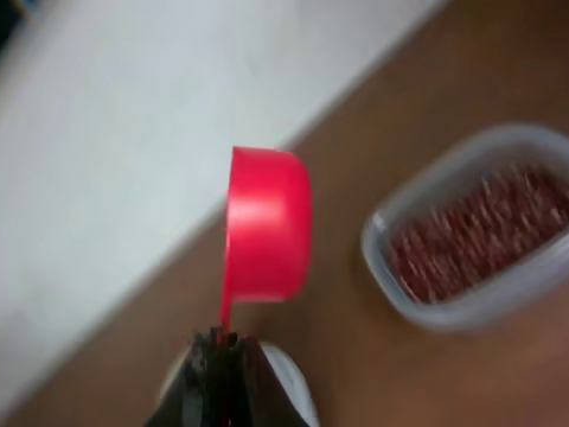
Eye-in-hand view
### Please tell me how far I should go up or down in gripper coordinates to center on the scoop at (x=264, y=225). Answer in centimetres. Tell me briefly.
The gripper should go 2.8 centimetres up.

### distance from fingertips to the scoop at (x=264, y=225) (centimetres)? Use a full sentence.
The distance separating the scoop at (x=264, y=225) from the fingertips is 3.3 centimetres.

